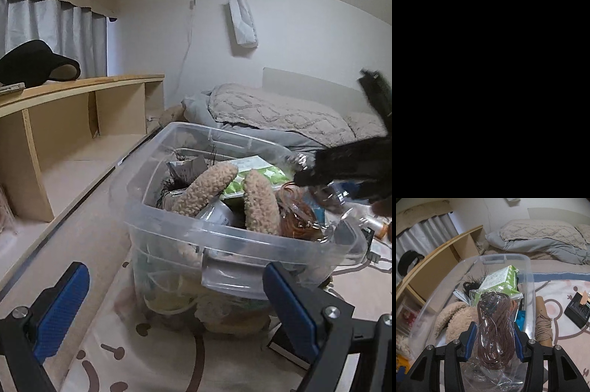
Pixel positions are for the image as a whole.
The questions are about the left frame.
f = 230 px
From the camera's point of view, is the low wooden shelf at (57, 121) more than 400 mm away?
Yep.

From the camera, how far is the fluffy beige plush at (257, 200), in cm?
23.0 cm.

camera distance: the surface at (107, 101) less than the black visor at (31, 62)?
Nope.

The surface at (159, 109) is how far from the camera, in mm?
1265 mm.

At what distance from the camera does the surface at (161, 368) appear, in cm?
21.7 cm.

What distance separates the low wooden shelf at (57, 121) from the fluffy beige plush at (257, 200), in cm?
79.5 cm.

